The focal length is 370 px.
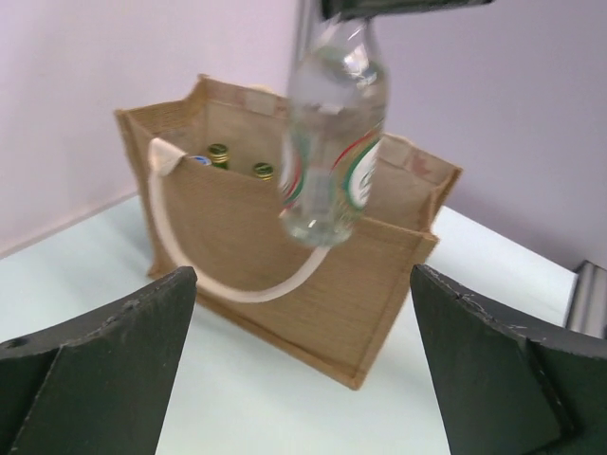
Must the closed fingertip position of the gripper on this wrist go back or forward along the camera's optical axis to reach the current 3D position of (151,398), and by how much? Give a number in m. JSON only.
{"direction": "back", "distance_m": 0.041}

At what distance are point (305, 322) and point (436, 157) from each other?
23.5cm

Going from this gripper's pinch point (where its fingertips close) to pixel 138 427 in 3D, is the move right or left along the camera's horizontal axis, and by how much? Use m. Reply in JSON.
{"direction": "left", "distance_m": 0.044}

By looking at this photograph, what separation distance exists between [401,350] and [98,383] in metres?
0.482

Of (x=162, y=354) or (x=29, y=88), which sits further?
(x=29, y=88)

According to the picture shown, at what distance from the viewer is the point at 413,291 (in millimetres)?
148

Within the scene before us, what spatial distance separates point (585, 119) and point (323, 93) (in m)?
0.596

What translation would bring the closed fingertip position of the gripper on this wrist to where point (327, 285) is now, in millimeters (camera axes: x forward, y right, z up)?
(220, 23, -37)

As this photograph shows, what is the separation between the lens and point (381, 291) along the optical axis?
14.02 inches

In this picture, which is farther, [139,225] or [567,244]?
[567,244]

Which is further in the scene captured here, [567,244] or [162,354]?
[567,244]

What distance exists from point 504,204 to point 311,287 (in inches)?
21.86

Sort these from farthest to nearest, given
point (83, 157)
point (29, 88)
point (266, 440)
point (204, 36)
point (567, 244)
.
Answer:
1. point (567, 244)
2. point (204, 36)
3. point (83, 157)
4. point (29, 88)
5. point (266, 440)

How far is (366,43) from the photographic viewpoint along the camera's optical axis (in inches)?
8.99

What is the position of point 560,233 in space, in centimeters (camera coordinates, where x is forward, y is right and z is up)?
(71.0, 49.0, -0.6)

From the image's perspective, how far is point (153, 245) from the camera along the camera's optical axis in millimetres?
511

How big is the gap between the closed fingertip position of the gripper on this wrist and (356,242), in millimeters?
175

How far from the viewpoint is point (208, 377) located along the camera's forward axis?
0.443m

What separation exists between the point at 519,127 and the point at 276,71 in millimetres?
521

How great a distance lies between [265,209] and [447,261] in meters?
0.440

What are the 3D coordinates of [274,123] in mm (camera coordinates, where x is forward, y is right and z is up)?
(483, -42, 139)

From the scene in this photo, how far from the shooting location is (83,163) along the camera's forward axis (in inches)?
22.87

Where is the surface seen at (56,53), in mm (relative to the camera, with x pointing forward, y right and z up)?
(477, -326, 230)

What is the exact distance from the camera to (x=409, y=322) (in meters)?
0.545

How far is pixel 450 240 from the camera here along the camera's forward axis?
2.281 feet

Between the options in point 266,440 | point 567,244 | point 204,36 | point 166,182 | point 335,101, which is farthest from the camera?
point 567,244

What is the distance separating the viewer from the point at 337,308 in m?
0.392
